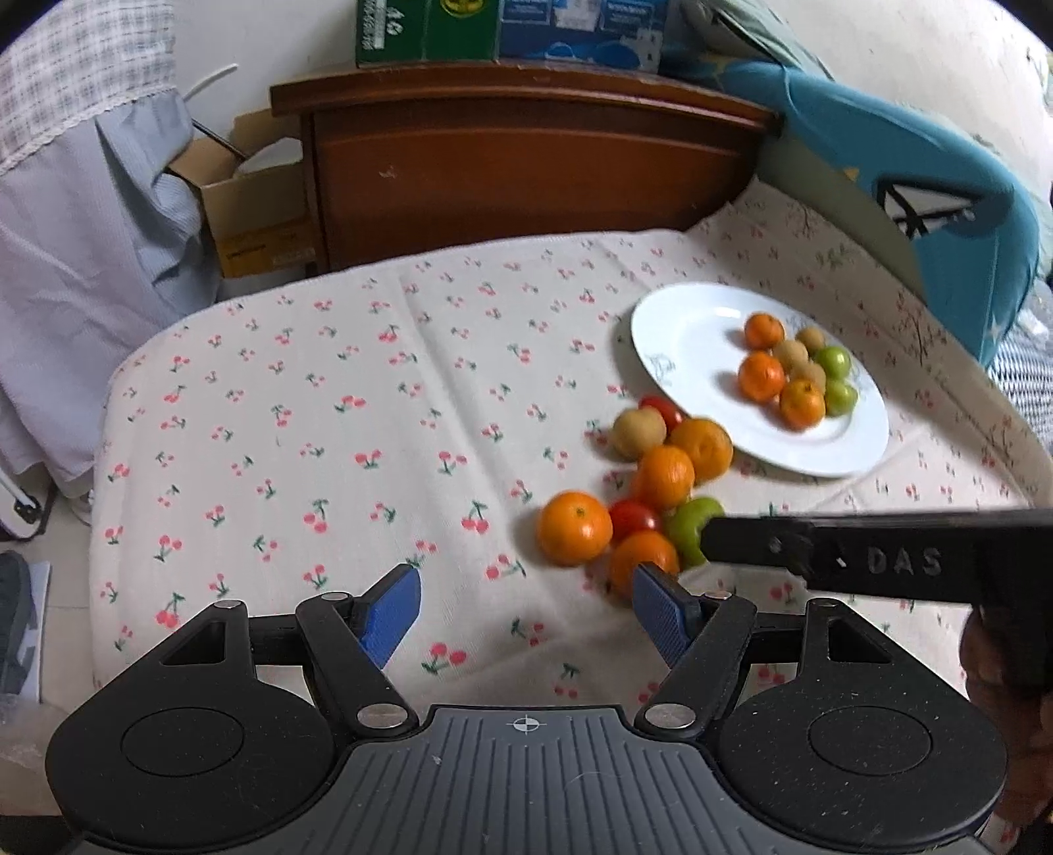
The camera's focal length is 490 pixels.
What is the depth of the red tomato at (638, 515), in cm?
22.8
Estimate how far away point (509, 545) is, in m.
0.216
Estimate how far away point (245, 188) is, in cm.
42.1
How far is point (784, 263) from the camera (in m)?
0.404
